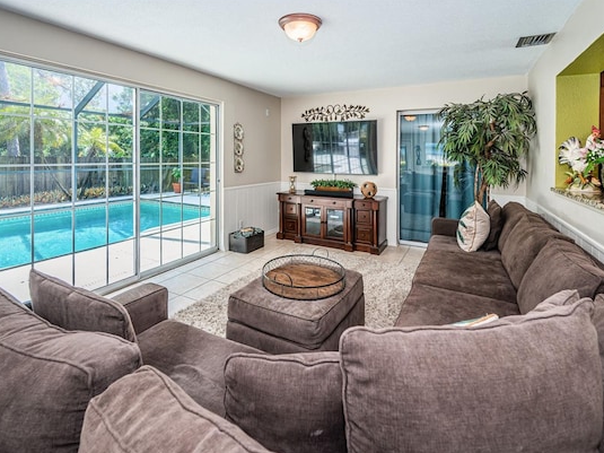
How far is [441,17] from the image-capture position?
2880 mm

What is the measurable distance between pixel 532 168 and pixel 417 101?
1850 mm

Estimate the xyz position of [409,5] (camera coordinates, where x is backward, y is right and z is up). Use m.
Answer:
(-2.64, 0.77, 1.59)

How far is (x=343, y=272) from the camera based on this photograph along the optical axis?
8.42ft

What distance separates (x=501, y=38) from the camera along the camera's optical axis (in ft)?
11.2

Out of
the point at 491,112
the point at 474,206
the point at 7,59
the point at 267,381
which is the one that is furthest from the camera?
the point at 491,112

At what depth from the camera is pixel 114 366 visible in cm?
79

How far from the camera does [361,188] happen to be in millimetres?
5490

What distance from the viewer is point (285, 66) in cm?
428

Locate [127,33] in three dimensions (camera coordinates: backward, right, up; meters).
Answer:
(-3.18, -1.54, 1.70)

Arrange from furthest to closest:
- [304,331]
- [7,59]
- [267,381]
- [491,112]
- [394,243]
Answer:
[394,243], [491,112], [7,59], [304,331], [267,381]

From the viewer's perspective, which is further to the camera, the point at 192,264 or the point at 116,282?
the point at 192,264

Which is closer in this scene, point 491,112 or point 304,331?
point 304,331

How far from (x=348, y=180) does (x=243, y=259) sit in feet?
7.33

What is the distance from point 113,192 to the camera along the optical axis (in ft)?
12.1

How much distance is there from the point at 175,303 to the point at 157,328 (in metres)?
1.64

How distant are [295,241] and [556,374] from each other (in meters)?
5.27

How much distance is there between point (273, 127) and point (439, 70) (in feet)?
9.24

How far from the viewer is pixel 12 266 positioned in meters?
3.00

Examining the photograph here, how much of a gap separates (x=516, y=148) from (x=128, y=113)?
4.25 meters

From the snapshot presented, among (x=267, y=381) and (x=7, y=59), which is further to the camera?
(x=7, y=59)

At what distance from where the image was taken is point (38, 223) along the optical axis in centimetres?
310

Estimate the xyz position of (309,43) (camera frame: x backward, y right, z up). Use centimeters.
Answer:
(-349, 7, 175)
